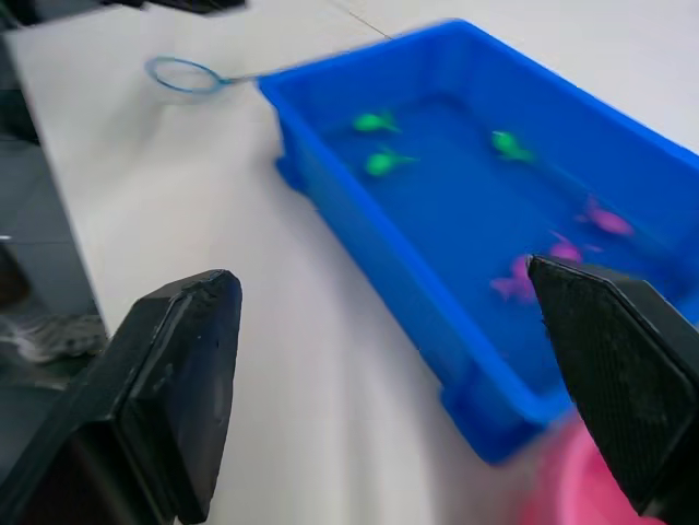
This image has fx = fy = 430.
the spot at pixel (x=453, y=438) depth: 234 mm
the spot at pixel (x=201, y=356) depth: 67 mm
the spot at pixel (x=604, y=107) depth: 278 mm
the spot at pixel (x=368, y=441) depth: 236 mm
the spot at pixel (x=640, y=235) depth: 286 mm
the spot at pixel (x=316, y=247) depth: 322 mm
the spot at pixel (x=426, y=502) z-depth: 216 mm
